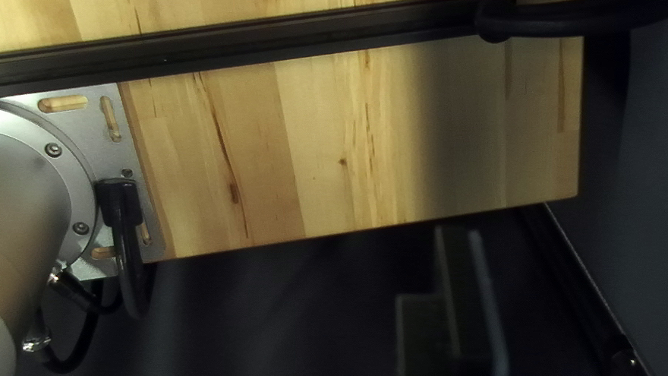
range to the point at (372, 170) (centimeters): 53.1
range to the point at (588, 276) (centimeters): 73.3
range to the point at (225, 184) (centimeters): 52.8
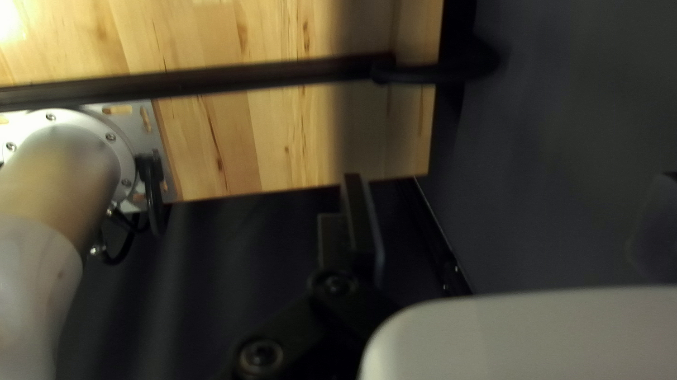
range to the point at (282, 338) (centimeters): 9.5
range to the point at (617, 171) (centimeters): 36.7
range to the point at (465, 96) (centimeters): 58.7
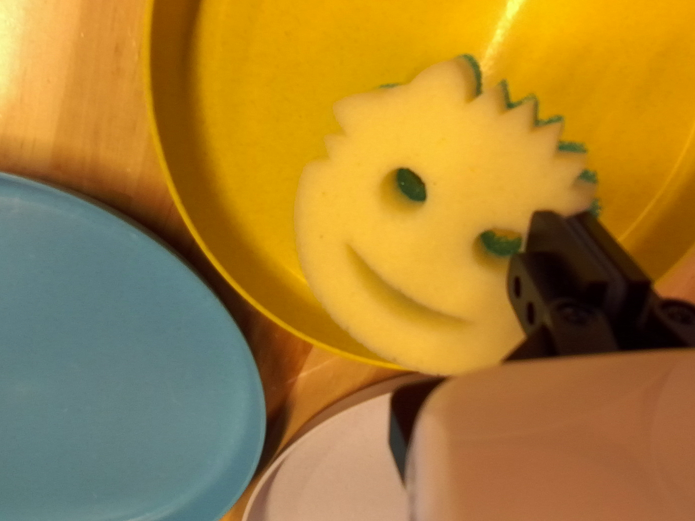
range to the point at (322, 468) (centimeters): 31.0
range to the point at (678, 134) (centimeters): 22.9
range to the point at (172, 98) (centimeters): 19.8
